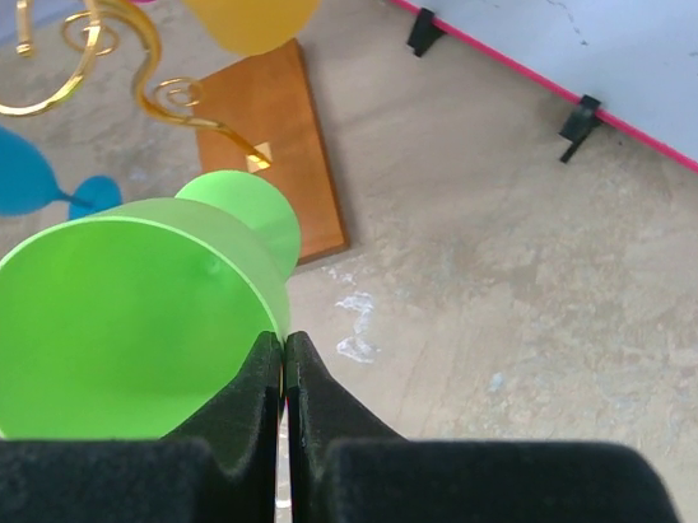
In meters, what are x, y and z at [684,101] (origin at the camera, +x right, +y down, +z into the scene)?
(0.211, -0.101, 0.376)

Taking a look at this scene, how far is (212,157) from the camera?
0.522 metres

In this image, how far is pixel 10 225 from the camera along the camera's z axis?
0.617 meters

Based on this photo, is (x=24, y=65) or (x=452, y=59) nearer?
(x=452, y=59)

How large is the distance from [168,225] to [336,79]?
0.428m

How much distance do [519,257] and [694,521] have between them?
0.207 metres

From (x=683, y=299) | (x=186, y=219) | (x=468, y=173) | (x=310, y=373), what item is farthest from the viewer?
(x=468, y=173)

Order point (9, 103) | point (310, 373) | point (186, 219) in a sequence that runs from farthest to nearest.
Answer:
point (9, 103) → point (186, 219) → point (310, 373)

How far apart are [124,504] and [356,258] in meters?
0.451

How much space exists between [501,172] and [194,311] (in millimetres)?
333

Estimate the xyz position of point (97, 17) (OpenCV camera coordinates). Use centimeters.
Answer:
(-8.8, -8.5, 18.7)

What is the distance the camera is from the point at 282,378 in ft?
0.380

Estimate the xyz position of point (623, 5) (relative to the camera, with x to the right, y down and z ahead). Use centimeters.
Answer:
(17.2, -16.2, 37.4)

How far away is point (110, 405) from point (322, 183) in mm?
343

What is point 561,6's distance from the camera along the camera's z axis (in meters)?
0.400

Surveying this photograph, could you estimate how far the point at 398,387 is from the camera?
0.448 m

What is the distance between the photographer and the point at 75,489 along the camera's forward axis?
0.030 metres

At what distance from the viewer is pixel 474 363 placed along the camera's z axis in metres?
0.435

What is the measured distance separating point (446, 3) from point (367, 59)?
0.086m

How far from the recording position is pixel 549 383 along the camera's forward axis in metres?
0.417

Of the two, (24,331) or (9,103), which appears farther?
(9,103)

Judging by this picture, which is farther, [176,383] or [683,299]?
[683,299]

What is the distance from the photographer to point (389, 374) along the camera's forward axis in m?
0.452
